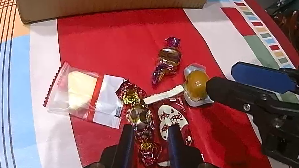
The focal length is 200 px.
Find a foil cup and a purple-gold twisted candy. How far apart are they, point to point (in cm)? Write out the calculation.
Foil cup: pixel (197, 84), depth: about 17.5 cm
Purple-gold twisted candy: pixel (168, 58), depth: about 17.8 cm
Gap in the image plane: about 3.4 cm
Depth gap = 17.8 - 17.5 = 0.3 cm
Distance = sqrt(gap in the image plane^2 + depth gap^2) = sqrt(3.4^2 + 0.3^2) = 3.4 cm
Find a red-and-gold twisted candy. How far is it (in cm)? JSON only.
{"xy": [141, 115], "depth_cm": 14.2}
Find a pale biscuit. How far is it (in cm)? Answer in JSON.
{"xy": [79, 92], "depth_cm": 14.9}
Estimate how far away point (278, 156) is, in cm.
7.5
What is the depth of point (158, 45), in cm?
20.7
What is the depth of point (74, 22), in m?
0.198
